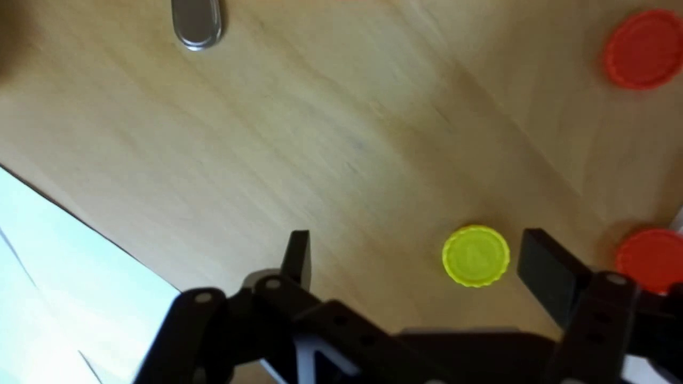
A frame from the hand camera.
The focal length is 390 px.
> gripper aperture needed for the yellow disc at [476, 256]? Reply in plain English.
The estimated width of the yellow disc at [476, 256] is 3.3 cm.
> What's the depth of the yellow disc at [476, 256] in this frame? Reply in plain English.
The depth of the yellow disc at [476, 256] is 19.4 cm.
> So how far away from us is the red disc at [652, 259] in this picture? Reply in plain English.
Measured from the camera, the red disc at [652, 259] is 18.3 cm away.
